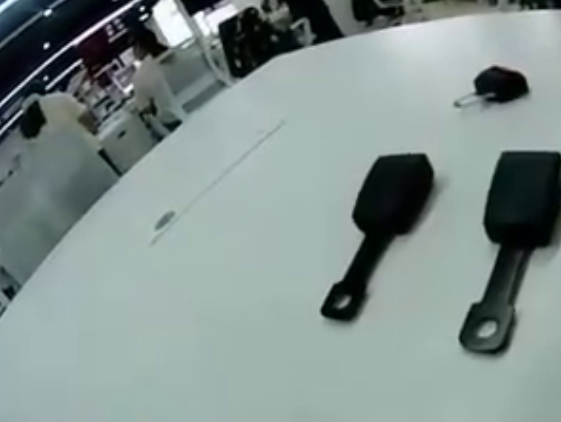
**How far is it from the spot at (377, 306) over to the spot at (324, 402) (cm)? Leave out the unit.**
7.3

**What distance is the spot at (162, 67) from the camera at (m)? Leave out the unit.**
2.485

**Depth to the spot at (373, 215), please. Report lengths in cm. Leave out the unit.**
30.1

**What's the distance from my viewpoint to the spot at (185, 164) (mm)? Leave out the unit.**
728

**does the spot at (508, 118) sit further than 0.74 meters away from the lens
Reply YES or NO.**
NO

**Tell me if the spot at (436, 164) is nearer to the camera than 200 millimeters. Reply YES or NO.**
NO

